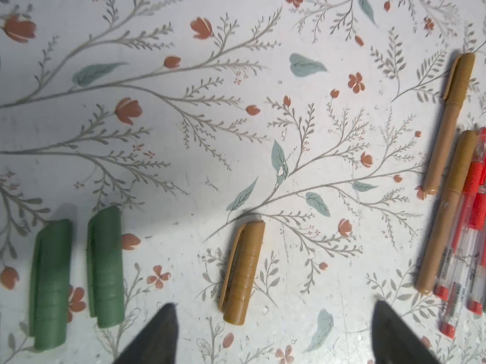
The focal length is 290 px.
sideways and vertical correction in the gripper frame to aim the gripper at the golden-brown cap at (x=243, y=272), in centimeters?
left 1.7 cm / down 4.8 cm

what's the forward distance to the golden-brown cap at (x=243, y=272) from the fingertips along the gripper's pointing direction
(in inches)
2.4 in

